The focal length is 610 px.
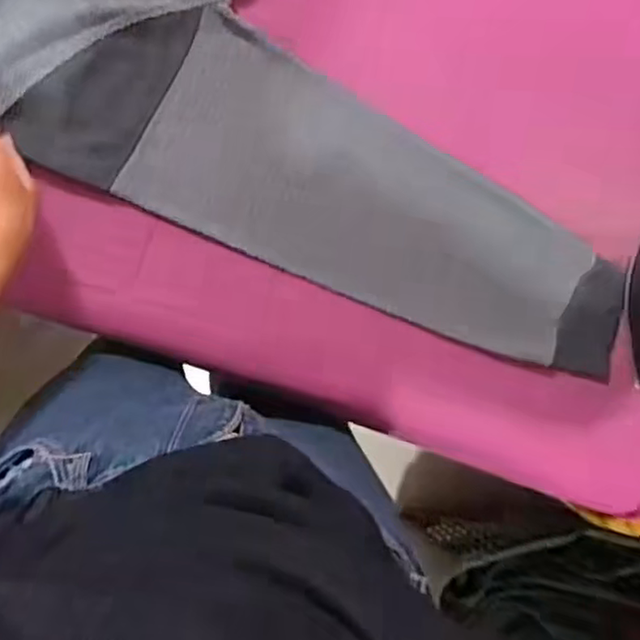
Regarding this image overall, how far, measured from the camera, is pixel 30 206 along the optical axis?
45.1cm

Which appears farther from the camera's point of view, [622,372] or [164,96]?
[622,372]

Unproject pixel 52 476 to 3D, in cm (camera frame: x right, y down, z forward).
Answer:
(-17.3, 9.3, 40.8)

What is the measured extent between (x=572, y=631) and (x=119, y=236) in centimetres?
101.9

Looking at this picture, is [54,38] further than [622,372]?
No

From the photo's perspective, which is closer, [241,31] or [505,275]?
[241,31]

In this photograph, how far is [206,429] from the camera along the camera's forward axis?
442 mm

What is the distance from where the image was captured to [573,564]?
3.864ft

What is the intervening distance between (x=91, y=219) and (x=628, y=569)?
101.6 centimetres

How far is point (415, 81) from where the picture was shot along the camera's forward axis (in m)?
0.729

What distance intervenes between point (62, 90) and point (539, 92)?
0.515m

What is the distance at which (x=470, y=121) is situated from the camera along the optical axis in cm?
72.5

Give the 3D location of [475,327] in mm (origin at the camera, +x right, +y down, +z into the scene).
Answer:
(151, -4, 655)

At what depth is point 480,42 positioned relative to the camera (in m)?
0.688

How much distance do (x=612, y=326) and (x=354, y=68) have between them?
15.88 inches

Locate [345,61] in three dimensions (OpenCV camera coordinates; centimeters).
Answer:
(3.2, -33.1, 72.8)

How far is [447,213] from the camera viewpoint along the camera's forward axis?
60.9 cm

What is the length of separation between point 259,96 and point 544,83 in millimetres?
341

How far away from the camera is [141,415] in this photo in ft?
1.526

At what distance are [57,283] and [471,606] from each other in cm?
93.9

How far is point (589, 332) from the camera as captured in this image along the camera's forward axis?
0.653 metres
